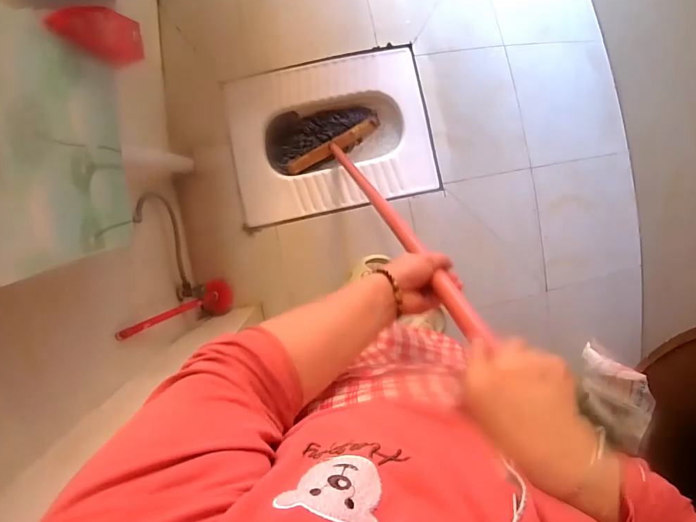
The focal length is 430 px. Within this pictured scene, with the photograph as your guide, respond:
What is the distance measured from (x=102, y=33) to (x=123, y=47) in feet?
0.276

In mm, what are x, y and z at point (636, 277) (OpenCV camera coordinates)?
(1037, 77, 1305)

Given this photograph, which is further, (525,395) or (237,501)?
(525,395)

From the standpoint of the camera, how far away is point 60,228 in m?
0.512

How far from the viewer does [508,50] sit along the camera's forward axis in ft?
3.954

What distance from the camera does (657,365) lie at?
3.401ft

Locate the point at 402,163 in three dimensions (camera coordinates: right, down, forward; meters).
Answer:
(0.166, -0.296, 1.279)

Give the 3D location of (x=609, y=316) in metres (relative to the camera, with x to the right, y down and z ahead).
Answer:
(0.932, 0.212, 1.330)

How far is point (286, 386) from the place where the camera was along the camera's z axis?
1.120 ft

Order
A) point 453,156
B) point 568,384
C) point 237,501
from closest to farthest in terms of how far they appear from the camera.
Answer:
1. point 237,501
2. point 568,384
3. point 453,156

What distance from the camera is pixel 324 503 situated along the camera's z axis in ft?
0.563

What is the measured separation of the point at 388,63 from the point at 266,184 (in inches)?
21.00

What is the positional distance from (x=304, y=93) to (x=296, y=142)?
0.155 metres

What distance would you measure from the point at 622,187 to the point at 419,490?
1446mm

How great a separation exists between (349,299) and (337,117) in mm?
995

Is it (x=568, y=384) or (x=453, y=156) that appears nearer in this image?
(x=568, y=384)

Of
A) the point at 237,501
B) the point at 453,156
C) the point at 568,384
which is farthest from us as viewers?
the point at 453,156

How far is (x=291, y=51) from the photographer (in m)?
1.231

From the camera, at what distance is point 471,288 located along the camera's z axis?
1347mm

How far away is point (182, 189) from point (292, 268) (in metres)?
0.440

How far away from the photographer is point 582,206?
1276 millimetres

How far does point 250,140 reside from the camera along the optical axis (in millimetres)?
1291

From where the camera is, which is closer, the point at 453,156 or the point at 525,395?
the point at 525,395
